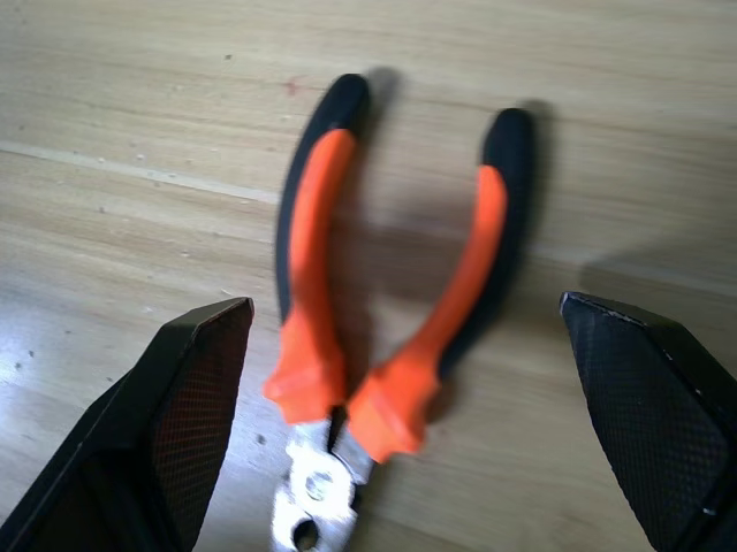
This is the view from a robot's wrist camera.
Looking through the camera, the orange-and-black pliers at <397, 389> is about 10.8 centimetres away.
The depth of the surface at <431, 291> is 12.1 centimetres.
Relative to the camera, the surface at <527, 236> sits at a depth of 11.8 centimetres.
The segment joining the surface at <31, 274> and the surface at <428, 384> has a length of 13.9 centimetres.
The straight-line distance between the surface at <403, 133> and the orange-and-black pliers at <397, 389> is 6.9 centimetres.
The actual distance between the surface at <546, 489> and the surface at <527, 236> is close to 6.5 centimetres.
Of the surface at <31, 274> and the surface at <546, 489>, the camera is closer to the surface at <546, 489>.
